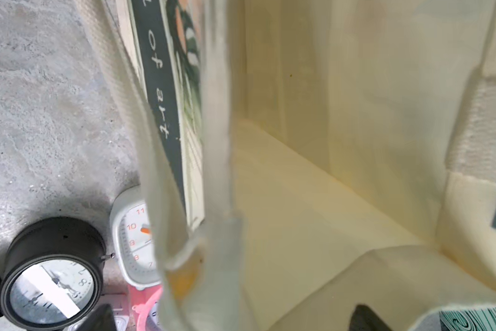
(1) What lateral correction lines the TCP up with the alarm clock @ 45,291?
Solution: The horizontal offset in the image from the tool tip to the alarm clock @ 45,291 is 6.7 in to the left.
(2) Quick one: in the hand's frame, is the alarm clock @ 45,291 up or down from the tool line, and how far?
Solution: The gripper's vertical error to the alarm clock @ 45,291, expressed in its own frame, is 6.4 in down.
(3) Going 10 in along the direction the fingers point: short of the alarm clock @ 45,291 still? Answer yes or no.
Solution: no
